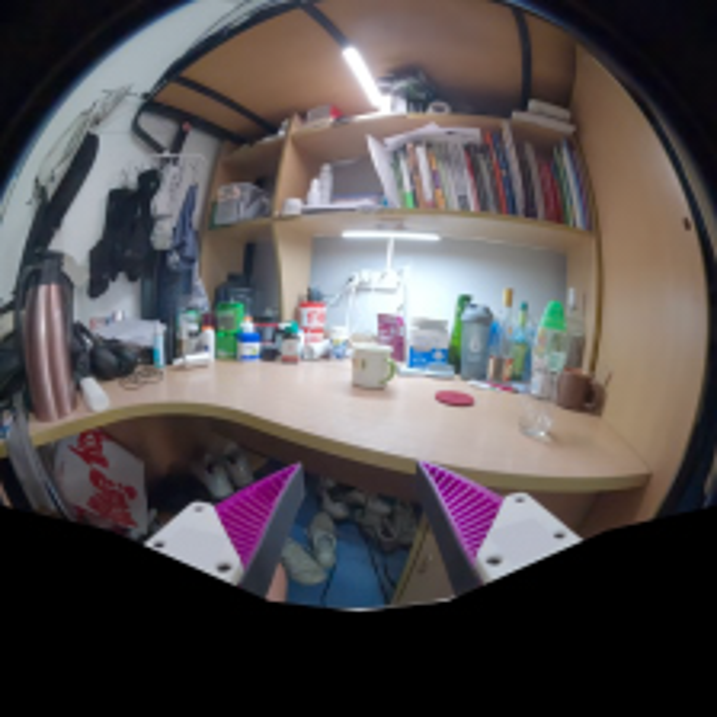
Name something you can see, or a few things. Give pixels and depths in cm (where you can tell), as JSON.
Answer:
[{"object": "patterned bag", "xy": [97, 481]}, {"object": "wooden desk", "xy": [353, 417], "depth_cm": 46.2}, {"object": "pale mug", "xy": [372, 366], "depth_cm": 62.4}, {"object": "clear plastic bottle", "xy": [545, 376]}, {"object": "metal flask", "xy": [49, 344]}, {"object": "wooden side wall", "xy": [635, 289]}]

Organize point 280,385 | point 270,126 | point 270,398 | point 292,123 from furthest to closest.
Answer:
point 270,126
point 292,123
point 280,385
point 270,398

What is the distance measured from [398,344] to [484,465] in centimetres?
61.1

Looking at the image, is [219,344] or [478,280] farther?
[478,280]

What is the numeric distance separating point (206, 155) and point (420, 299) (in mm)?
1103

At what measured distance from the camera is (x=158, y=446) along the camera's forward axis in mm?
867

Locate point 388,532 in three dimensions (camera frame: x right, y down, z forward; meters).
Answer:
(0.133, 0.771, 1.049)

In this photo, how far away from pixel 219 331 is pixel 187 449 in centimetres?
62.9

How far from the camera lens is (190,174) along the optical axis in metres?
0.686

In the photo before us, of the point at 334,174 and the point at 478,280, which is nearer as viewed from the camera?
the point at 478,280

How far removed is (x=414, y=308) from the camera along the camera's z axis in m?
1.071

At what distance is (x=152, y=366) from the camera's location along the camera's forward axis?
2.083 ft

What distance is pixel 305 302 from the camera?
3.237 ft

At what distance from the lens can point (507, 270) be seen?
0.914m

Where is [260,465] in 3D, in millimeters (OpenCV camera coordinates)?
(-474, 526, 1230)

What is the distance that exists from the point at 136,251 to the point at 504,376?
1.174 meters

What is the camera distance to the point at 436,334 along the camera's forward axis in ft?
2.706

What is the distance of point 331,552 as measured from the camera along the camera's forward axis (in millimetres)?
880
